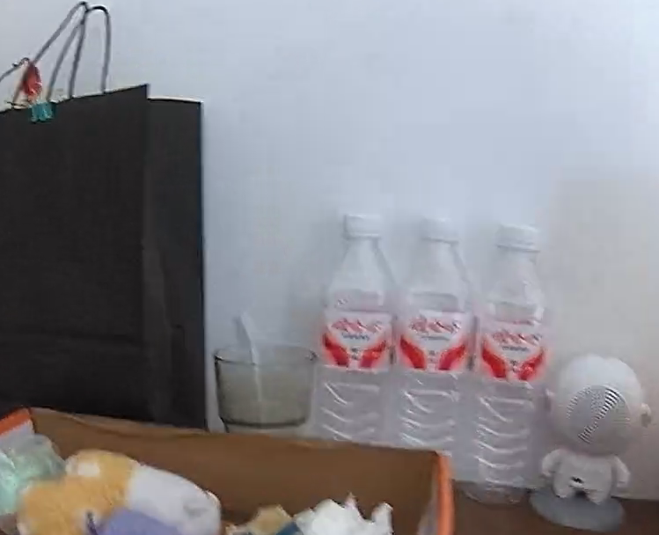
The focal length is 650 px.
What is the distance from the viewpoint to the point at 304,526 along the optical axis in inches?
15.24

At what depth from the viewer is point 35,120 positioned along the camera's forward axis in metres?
0.512

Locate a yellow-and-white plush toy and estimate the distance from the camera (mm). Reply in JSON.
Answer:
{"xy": [95, 499], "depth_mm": 379}

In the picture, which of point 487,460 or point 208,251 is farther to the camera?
point 208,251

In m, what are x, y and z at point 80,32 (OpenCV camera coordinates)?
(-0.243, -0.248, 0.598)

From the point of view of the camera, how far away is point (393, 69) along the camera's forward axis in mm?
548

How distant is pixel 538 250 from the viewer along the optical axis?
531 mm

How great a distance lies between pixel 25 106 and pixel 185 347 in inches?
10.58

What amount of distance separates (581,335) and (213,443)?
316 millimetres

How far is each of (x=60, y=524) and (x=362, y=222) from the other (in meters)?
0.317

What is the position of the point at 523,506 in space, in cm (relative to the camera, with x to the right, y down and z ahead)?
(16.1, 19.1, 49.7)

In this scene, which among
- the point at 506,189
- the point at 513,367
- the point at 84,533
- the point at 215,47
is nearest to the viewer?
the point at 84,533

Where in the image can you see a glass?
(261, 389)

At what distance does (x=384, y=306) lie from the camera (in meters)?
0.515

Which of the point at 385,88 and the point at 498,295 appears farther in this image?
the point at 385,88

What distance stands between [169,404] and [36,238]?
179 mm

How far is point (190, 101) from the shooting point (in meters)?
0.554

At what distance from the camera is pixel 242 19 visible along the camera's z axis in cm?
57.1

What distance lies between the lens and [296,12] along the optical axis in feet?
1.842

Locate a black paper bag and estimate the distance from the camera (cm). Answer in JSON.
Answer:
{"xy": [63, 260], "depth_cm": 49.8}
